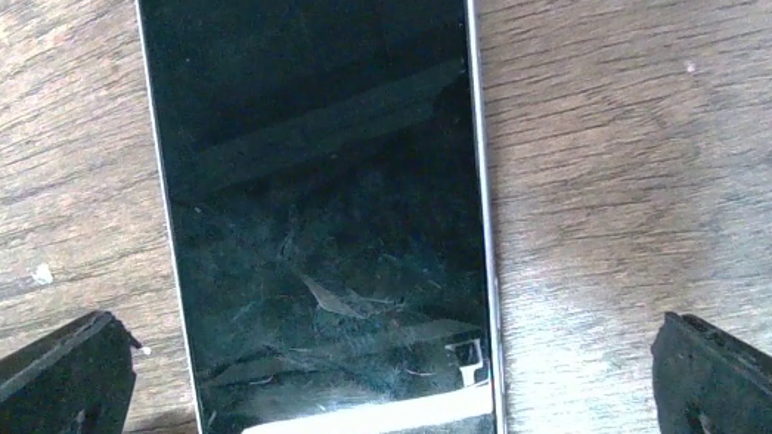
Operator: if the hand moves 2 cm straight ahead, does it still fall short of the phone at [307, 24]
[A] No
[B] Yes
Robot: B
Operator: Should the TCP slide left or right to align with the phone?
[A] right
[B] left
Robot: B
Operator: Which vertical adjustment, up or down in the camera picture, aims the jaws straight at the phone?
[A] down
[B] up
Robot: B
